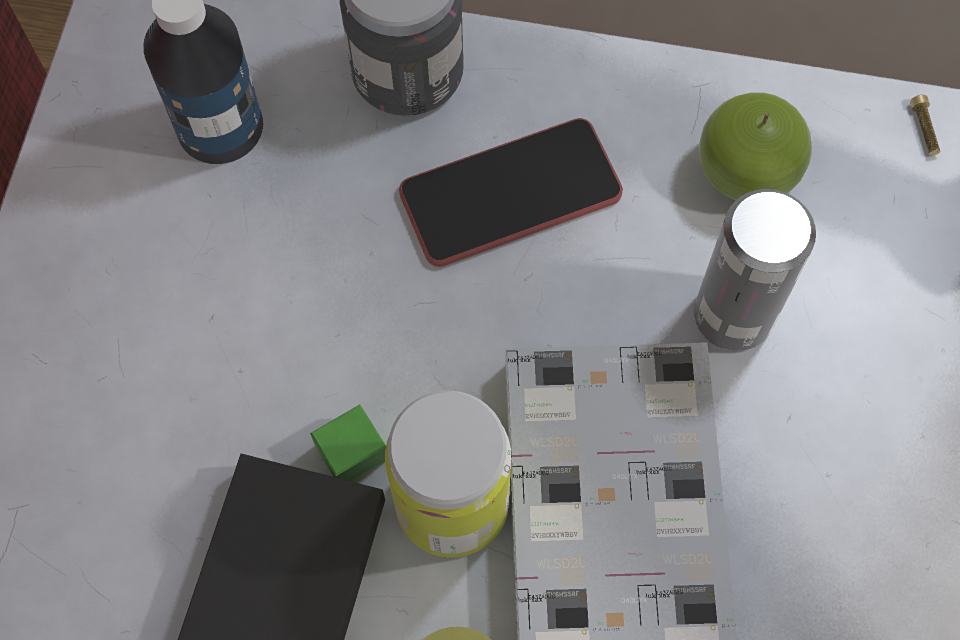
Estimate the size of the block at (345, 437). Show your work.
True size: about 3.8 cm
Opposite edges: (334, 419), (366, 471)
Size in pixels = sqrt((366 - 334)^2 + (471 - 419)^2) = 61 px
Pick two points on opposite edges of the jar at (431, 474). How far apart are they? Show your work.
True size: about 6.8 cm
Opposite edges: (387, 474), (509, 474)
Size in pixels = 509 - 387 = 122 px
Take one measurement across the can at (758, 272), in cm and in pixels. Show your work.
True size: about 5.1 cm
Opposite edges: (713, 250), (791, 289)
Size in pixels = sqrt((791 - 713)^2 + (289 - 250)^2) = 87 px
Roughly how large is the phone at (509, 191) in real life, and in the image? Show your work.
True size: about 14.3 cm
Opposite edges: (413, 226), (607, 156)
Size in pixels = sqrt((607 - 413)^2 + (226 - 156)^2) = 206 px
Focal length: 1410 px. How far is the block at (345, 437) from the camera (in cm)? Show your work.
Depth = focal length * true size / size in pixels = 1410 * 3.8 / 61 = 87.8 cm
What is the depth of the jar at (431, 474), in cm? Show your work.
Depth = focal length * true size / size in pixels = 1410 * 6.8 / 122 = 78.6 cm
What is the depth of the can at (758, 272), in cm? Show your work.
Depth = focal length * true size / size in pixels = 1410 * 5.1 / 87 = 82.7 cm
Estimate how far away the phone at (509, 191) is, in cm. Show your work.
Depth = focal length * true size / size in pixels = 1410 * 14.3 / 206 = 97.9 cm
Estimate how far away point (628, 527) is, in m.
0.845
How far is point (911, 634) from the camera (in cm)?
85.1
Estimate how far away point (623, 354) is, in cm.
88.7
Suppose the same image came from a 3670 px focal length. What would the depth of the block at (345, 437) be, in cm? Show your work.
Depth = focal length * true size / size in pixels = 3670 * 3.8 / 61 = 228.6 cm
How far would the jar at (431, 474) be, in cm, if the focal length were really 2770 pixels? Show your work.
Depth = focal length * true size / size in pixels = 2770 * 6.8 / 122 = 154.4 cm
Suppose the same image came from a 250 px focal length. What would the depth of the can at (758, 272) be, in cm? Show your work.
Depth = focal length * true size / size in pixels = 250 * 5.1 / 87 = 14.7 cm
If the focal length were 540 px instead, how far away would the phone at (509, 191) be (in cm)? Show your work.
Depth = focal length * true size / size in pixels = 540 * 14.3 / 206 = 37.5 cm
